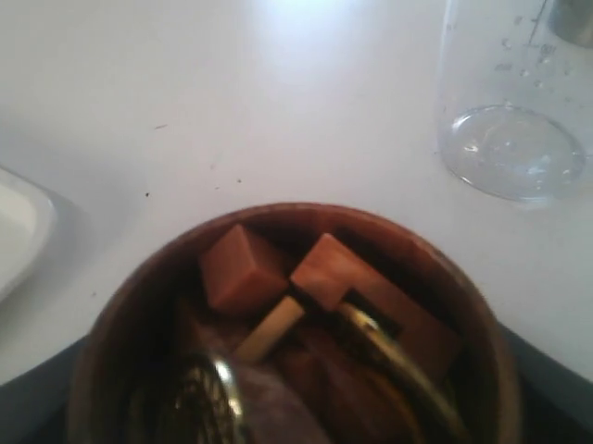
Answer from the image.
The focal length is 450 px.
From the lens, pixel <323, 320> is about 88 millimeters away.
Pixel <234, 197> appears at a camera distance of 189 millimeters.
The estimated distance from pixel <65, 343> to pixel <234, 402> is 105 millimeters.
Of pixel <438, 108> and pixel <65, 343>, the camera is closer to pixel <65, 343>.
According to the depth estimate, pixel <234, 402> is 69 millimeters from the camera.
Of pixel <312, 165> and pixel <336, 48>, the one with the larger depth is pixel <336, 48>.
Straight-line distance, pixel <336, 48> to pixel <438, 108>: 79 millimeters.
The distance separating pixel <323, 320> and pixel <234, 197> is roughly 108 millimeters.
